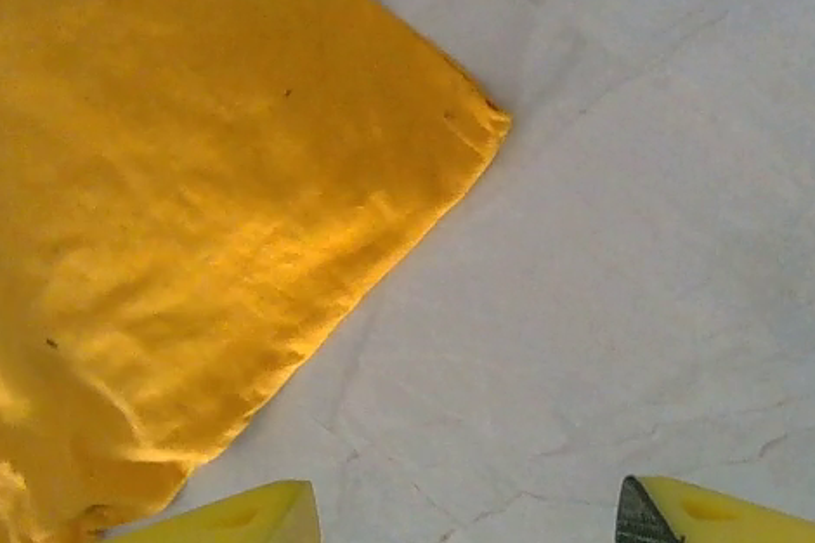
The lateral correction needed for the orange t-shirt at (136, 151) is to the left.
Moving straight along its axis, the tool tip reaches the level of the orange t-shirt at (136, 151) after twenty-two centimetres.
